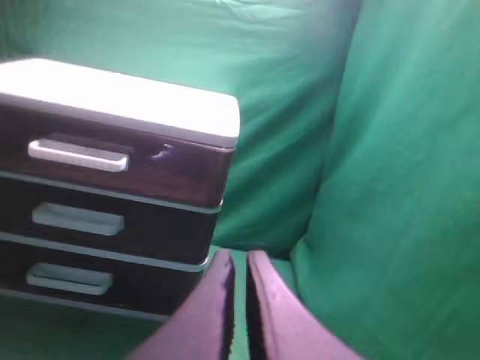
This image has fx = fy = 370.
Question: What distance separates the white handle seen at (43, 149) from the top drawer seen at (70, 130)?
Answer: About 3.3 cm, straight-line.

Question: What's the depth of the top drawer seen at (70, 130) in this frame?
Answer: It's 40.0 cm away.

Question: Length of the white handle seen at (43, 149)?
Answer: close to 10.3 cm

